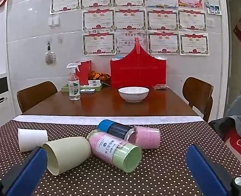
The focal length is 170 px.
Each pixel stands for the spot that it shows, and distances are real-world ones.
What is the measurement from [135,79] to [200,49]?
2.212 ft

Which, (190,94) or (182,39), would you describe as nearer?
(190,94)

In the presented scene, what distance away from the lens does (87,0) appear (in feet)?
4.241

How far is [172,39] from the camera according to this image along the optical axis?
1.356 m

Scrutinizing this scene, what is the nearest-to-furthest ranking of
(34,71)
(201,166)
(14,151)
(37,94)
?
1. (201,166)
2. (14,151)
3. (37,94)
4. (34,71)

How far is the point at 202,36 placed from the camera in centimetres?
133.2

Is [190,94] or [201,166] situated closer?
[201,166]

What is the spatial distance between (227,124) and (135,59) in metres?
0.775

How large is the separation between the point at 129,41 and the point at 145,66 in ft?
0.992

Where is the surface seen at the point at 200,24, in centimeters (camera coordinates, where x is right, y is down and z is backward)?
(70.4, -64.4, -130.3)

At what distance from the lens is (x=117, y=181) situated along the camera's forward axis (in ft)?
1.118

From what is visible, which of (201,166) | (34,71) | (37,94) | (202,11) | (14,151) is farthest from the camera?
(34,71)

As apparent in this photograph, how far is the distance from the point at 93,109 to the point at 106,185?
50.8 cm

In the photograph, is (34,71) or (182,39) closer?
(182,39)

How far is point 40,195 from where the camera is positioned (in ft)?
0.928

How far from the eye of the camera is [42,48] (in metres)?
1.417

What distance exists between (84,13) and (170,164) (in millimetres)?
1360

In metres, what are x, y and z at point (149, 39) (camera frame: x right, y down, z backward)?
(0.238, -0.485, -1.365)

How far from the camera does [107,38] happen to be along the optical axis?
1378 mm

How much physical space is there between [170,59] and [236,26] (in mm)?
1471

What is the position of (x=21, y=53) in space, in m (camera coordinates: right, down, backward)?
(-0.958, -0.431, -1.434)

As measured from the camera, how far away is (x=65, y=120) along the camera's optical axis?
0.677m

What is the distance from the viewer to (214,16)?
4.166ft
